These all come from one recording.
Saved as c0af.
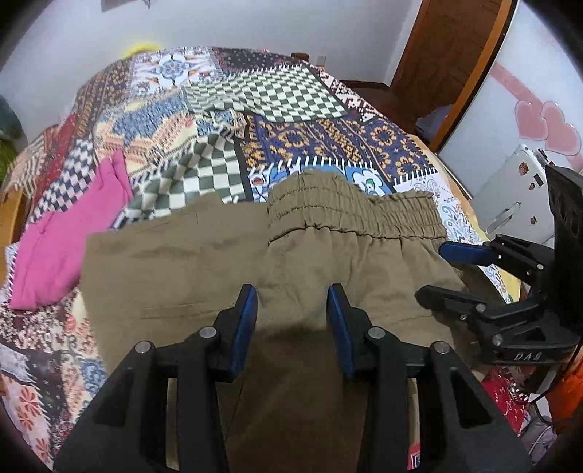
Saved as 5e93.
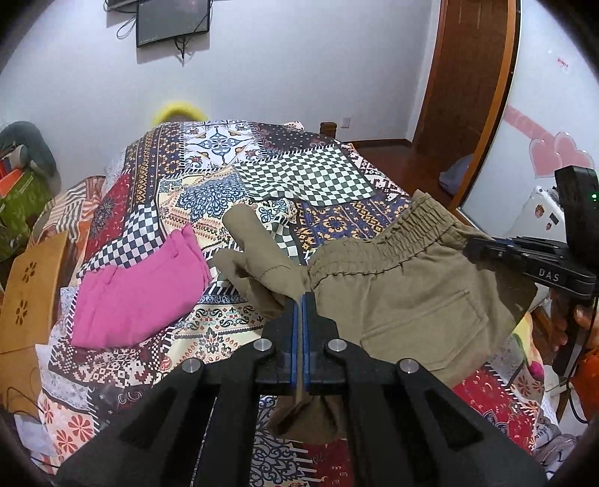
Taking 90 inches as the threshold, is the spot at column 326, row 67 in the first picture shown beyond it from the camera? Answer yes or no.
no
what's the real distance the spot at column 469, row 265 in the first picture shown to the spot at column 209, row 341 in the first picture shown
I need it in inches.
8.7 inches
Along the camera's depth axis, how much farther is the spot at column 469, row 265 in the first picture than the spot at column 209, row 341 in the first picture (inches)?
3.8 inches
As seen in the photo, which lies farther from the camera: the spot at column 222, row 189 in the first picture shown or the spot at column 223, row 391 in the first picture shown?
the spot at column 222, row 189 in the first picture shown
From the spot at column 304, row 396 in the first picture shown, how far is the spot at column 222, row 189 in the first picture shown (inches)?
7.1 inches
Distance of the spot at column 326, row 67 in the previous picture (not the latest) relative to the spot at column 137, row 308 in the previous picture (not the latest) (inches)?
76.6 inches
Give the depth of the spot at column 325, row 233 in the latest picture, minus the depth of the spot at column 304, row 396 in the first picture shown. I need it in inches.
10.3 inches
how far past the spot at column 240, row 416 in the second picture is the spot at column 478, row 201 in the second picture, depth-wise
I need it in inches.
40.7 inches
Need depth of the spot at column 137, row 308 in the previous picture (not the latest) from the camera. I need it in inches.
4.1 inches
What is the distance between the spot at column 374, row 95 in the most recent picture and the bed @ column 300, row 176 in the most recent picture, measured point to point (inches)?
65.6 inches
